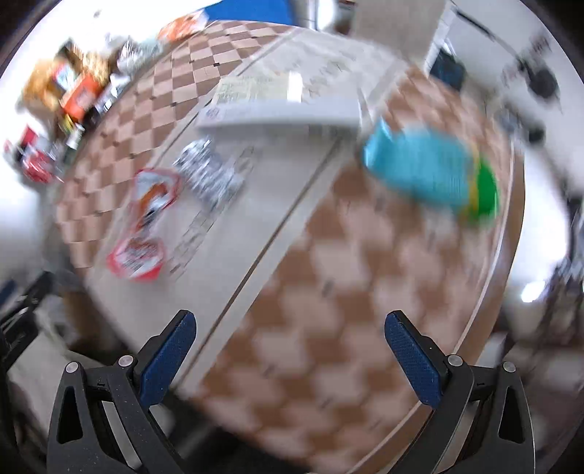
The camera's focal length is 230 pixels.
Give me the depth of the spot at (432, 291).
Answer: about 9.2 in
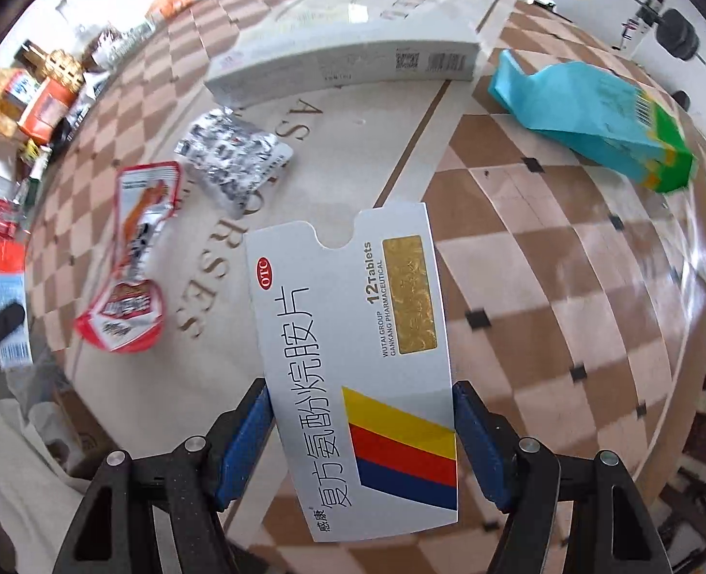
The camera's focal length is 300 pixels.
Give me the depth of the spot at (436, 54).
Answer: about 7.5 in
